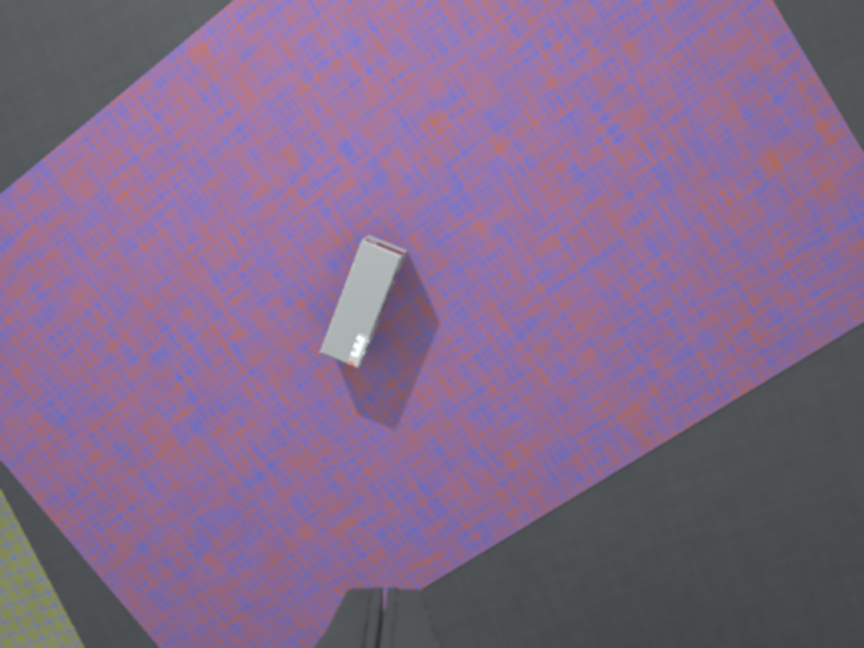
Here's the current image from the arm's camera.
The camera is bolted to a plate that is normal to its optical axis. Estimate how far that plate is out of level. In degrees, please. 13 deg
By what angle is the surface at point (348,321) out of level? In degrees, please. 0 deg
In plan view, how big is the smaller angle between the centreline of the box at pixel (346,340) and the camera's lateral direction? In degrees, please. 68 deg
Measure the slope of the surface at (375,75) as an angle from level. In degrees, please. 0 deg
